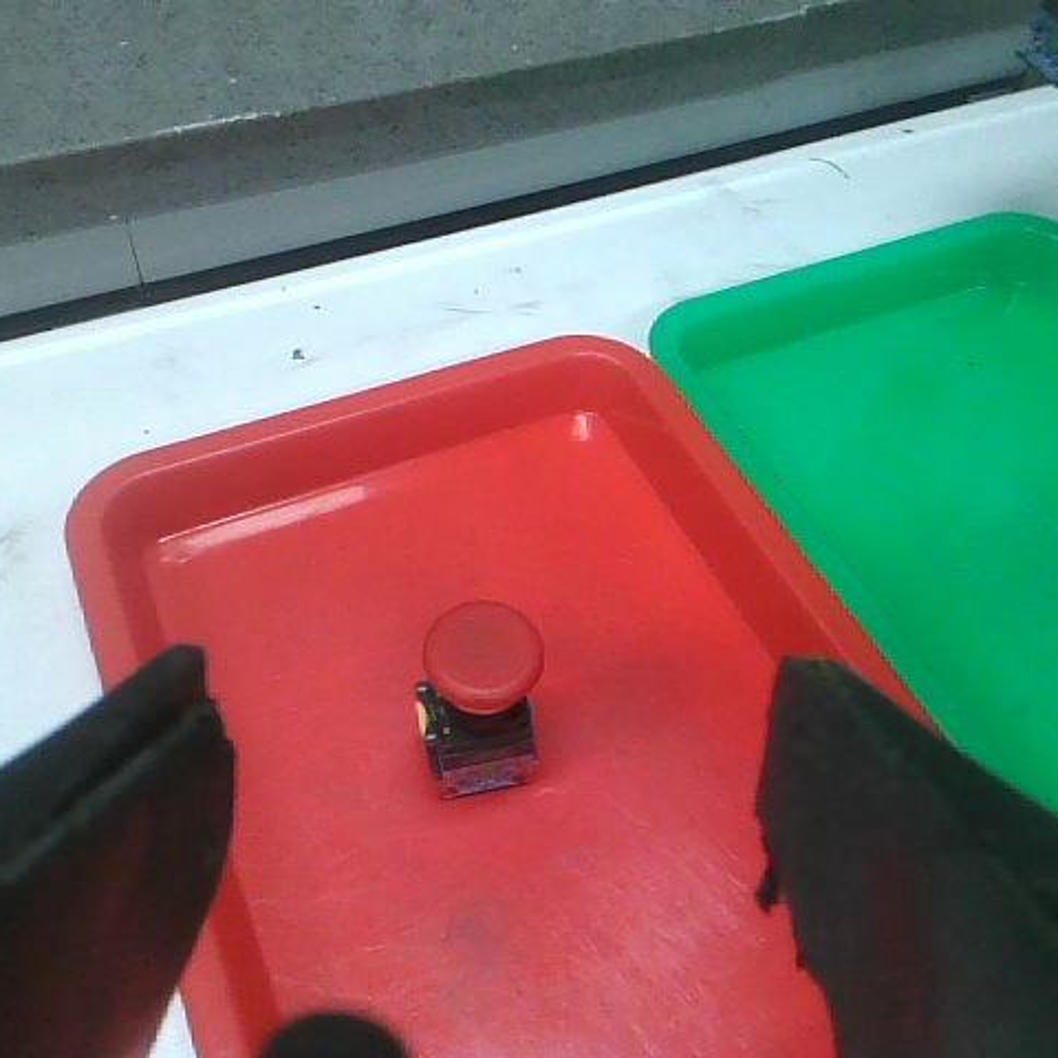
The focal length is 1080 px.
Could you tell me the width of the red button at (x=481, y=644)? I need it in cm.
3.6 cm
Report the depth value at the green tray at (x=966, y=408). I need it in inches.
20.8 in
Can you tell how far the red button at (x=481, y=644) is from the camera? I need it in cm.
33.8 cm
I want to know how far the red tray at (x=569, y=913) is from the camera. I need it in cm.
36.1 cm
